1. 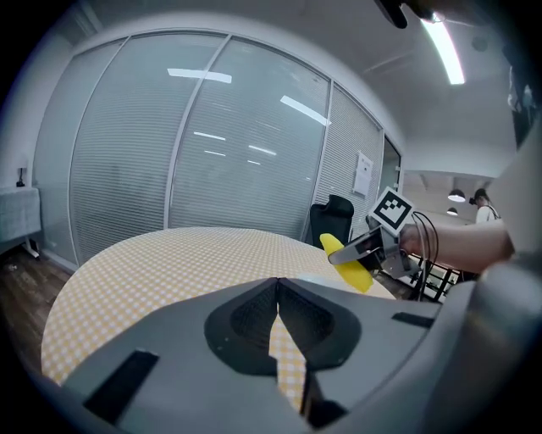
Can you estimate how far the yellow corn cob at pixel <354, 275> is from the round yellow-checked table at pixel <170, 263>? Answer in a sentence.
Between the round yellow-checked table at pixel <170, 263> and the yellow corn cob at pixel <354, 275>, the distance is 18.6 inches.
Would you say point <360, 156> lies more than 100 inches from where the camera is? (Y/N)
N.
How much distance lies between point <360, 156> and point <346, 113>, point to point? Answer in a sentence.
From point <360, 156> to point <346, 113> it is 19.6 inches.
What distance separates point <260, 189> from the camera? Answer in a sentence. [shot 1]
Point <260, 189> has a depth from the camera of 35.8 inches.
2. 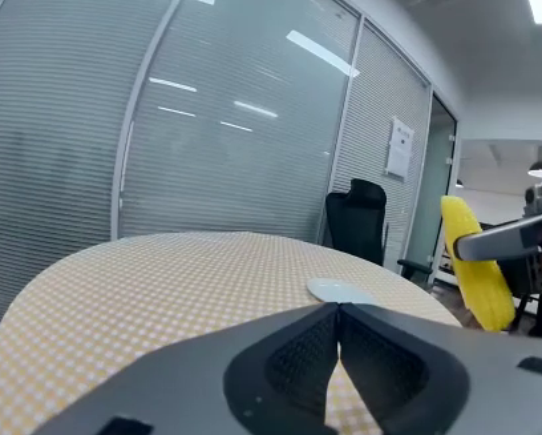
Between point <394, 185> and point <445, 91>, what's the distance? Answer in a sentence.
Between point <394, 185> and point <445, 91>, the distance is 61.2 inches.
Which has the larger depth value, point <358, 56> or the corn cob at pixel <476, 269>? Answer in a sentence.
Depth comparison of point <358, 56> and the corn cob at pixel <476, 269>: the farther is point <358, 56>.
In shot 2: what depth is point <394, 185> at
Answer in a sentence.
The scene depth at point <394, 185> is 56.2 inches.
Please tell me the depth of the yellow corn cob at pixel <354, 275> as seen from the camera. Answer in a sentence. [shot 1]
The image puts the yellow corn cob at pixel <354, 275> at a depth of 9.0 inches.
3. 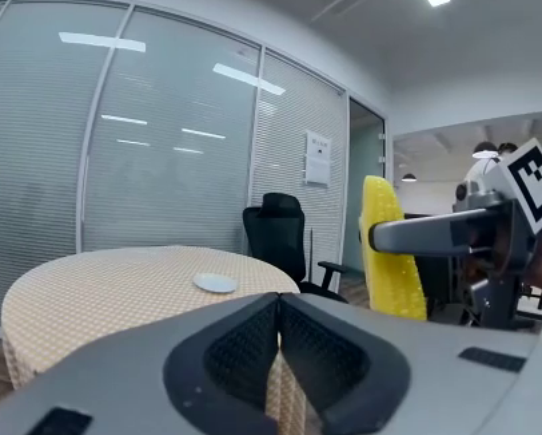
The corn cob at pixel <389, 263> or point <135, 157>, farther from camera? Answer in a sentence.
Of the corn cob at pixel <389, 263> and point <135, 157>, the one sitting further away is point <135, 157>.
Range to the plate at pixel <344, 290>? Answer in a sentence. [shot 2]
By my estimate, the plate at pixel <344, 290> is 18.5 inches from the camera.
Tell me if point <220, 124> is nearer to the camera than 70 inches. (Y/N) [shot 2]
Y.
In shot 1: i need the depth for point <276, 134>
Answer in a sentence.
The range from the camera to point <276, 134> is 33.6 inches.
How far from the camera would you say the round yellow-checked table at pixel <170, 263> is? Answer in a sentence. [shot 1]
The camera sees the round yellow-checked table at pixel <170, 263> at a depth of 11.9 inches.
